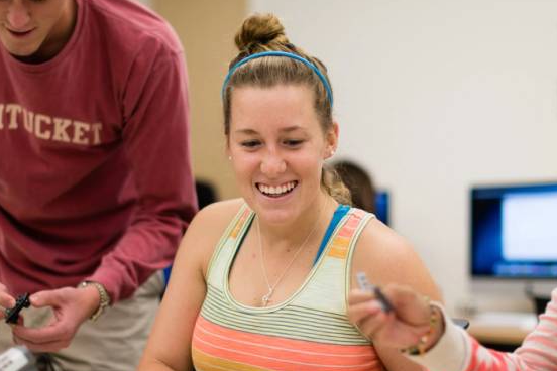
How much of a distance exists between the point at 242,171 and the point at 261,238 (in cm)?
15

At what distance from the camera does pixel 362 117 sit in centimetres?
421

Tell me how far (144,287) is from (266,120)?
28.3 inches

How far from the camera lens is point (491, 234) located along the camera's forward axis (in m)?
3.65

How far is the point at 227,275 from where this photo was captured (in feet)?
5.49

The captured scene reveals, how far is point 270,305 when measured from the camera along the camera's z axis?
5.18ft

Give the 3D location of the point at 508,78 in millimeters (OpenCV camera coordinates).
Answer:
(973, -455, 3777)

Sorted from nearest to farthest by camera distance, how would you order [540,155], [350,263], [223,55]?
1. [350,263]
2. [223,55]
3. [540,155]

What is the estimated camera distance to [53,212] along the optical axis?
6.58 feet

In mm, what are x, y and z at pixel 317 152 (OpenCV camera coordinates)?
(72, -61, 1653)

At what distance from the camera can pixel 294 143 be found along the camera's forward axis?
163cm

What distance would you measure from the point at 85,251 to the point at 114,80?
411 mm

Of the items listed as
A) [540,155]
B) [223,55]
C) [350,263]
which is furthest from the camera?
[540,155]

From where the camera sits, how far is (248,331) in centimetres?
157

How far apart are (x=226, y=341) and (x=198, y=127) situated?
132 inches

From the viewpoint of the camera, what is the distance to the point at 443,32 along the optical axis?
156 inches

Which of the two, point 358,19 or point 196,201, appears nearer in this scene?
point 196,201

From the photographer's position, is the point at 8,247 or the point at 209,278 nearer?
the point at 209,278

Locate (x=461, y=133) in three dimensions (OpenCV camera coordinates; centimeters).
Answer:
(80, -23, 389)

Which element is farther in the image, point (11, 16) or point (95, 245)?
point (95, 245)

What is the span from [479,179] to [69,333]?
2.48m

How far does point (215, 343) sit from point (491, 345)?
197cm

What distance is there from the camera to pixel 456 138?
3905mm
